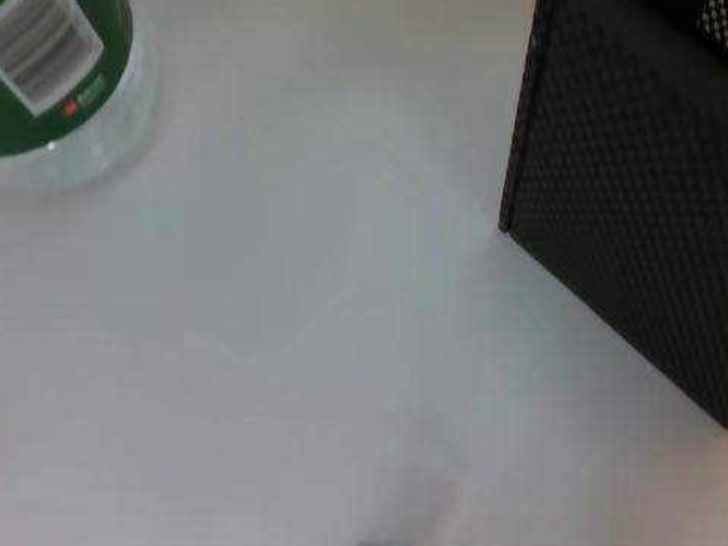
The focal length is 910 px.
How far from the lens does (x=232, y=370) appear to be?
0.21 meters

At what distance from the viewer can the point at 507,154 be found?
0.23 m

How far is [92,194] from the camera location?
0.762ft

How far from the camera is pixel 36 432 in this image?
21.4 centimetres

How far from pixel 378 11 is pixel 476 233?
68mm

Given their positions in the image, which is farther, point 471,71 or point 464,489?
point 471,71

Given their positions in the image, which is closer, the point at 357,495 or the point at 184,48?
the point at 357,495

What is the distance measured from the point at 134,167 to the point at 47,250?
3.0cm

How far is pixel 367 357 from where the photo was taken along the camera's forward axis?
0.700 feet

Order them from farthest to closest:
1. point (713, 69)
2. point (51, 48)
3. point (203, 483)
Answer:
point (203, 483) > point (51, 48) > point (713, 69)

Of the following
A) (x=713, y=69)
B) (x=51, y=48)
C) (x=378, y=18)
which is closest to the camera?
(x=713, y=69)

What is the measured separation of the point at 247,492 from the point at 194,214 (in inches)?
2.75

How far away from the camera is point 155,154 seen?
0.23 metres

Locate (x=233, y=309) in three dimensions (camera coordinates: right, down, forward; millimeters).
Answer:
(-31, 9, 220)

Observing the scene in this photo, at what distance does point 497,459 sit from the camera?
0.668 feet

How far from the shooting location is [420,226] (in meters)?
0.22

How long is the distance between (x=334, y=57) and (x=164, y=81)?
0.04 meters

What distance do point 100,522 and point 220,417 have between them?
34mm

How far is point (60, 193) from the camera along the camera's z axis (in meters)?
0.23

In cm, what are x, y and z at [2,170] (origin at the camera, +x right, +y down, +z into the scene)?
(-8.0, -2.3, 20.5)

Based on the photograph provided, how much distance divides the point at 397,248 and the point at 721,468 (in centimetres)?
8.8

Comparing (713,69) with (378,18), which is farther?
(378,18)

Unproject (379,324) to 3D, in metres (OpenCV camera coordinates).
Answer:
(0.004, 0.012, 0.216)
